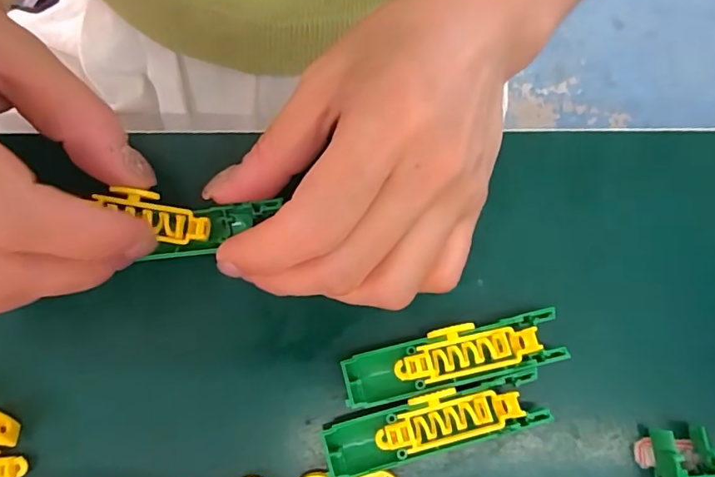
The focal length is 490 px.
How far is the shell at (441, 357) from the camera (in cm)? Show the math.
Opposite edges: (347, 400), (566, 348)
Physical size ~ 7.9 cm
Apparent size = sqrt((566 - 347)**2 + (400 - 348)**2) = 225 px
Distance = focal length * physical size / apparent size = 490 * 7.9 / 225 = 17.2 cm
